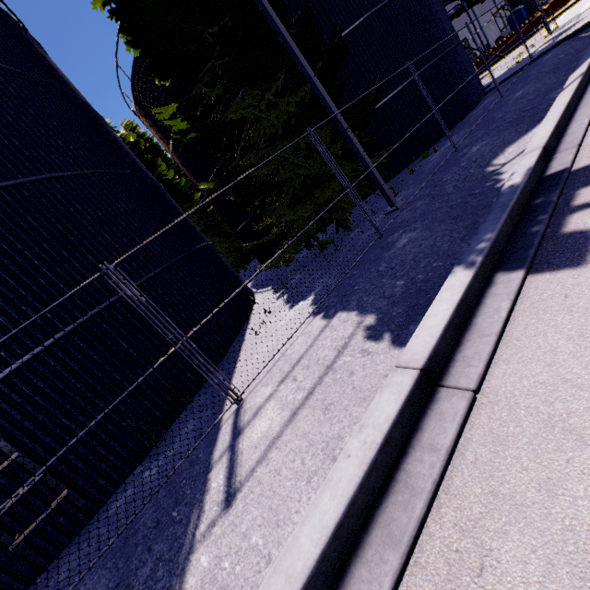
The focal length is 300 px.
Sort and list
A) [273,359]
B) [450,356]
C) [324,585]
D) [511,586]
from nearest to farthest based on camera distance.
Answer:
[511,586]
[324,585]
[450,356]
[273,359]

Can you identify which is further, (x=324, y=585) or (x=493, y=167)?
(x=493, y=167)

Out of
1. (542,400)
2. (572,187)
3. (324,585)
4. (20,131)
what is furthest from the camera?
(20,131)

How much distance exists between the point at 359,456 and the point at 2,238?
748 centimetres

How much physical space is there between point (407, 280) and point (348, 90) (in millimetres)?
11661

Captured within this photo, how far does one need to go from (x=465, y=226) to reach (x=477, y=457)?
468 centimetres

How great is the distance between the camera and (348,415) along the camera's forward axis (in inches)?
144

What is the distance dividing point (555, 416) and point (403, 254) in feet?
13.8

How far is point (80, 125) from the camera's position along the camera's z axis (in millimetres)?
8750

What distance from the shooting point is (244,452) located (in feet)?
13.5

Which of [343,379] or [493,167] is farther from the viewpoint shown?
[493,167]

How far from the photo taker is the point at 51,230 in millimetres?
6418

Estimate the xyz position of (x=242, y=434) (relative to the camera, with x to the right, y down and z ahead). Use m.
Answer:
(-0.78, 2.10, 4.44)

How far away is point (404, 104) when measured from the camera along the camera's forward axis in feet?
43.8

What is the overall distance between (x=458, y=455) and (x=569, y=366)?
1.07 m

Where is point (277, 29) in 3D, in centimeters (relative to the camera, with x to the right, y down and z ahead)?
(-46, -687, 762)

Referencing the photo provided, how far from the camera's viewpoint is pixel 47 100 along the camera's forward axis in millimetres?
8117

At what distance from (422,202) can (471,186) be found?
1.21 meters

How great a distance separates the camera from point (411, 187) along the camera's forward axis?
32.5ft

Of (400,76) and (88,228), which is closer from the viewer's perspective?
(88,228)

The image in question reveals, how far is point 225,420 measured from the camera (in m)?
5.06

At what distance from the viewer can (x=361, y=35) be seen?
12.5 metres

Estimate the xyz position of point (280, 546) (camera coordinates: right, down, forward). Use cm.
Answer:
(-14, 242, 285)
